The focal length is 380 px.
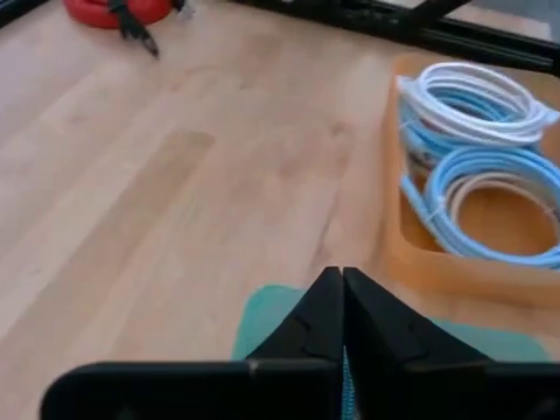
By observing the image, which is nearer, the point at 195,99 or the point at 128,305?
the point at 128,305

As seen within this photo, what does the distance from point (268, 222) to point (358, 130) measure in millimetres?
165

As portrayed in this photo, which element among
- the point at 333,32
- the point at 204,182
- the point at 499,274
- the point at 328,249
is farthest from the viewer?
the point at 333,32

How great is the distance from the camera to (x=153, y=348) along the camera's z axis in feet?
0.915

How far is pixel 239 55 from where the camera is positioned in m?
0.511

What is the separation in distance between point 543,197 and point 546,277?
0.105 meters

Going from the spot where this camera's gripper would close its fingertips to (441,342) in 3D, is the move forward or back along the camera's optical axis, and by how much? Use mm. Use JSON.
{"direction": "back", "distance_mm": 47}

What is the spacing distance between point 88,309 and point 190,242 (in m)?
0.092

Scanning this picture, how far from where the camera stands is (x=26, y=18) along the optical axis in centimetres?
54.0

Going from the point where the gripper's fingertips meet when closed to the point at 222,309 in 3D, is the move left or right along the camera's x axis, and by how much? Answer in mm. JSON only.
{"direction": "left", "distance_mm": 62}

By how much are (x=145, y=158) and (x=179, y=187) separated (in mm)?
55

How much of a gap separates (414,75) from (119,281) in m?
0.356

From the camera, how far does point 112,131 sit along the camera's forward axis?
0.413 metres

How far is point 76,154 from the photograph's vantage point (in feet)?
1.281

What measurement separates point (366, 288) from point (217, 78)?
17.30 inches

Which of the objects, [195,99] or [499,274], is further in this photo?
[195,99]

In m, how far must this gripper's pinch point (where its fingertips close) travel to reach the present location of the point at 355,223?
0.248

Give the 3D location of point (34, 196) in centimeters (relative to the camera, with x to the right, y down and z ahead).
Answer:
(-22.4, -1.2, 35.7)

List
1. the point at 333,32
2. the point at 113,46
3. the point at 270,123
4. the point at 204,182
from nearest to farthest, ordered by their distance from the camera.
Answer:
the point at 204,182, the point at 270,123, the point at 113,46, the point at 333,32

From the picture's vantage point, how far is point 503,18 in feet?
1.984

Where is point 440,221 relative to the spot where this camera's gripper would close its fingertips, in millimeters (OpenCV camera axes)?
(113, -11, 190)

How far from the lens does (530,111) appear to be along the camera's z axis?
350 mm

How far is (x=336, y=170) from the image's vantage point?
39.0cm

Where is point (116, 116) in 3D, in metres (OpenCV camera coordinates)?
(-0.180, -0.103, 0.428)

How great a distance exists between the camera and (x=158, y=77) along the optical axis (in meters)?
0.472

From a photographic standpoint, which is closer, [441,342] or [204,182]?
[441,342]

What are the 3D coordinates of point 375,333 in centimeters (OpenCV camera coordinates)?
(1.8, 2.3, 6.9)
